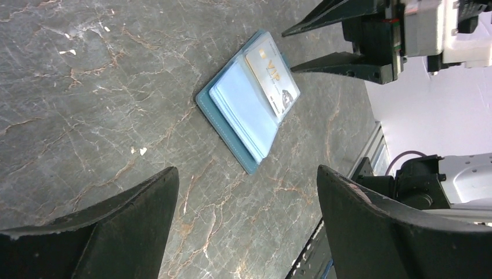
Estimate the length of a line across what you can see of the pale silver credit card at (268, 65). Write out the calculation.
Actual size ≈ 9.2 cm
Endpoints: (255, 41), (290, 106)
Size in pixels = √((290 − 255)² + (106 − 41)²) = 74 px
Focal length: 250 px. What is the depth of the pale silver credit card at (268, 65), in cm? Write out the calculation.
Distance = focal length × actual size ÷ size in pixels = 250 × 9.2 ÷ 74 = 31.1 cm
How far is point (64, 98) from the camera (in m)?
0.155
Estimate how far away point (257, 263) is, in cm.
26.5
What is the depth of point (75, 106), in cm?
15.9
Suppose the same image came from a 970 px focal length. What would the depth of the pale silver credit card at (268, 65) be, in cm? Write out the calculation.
Distance = focal length × actual size ÷ size in pixels = 970 × 9.2 ÷ 74 = 120.6 cm
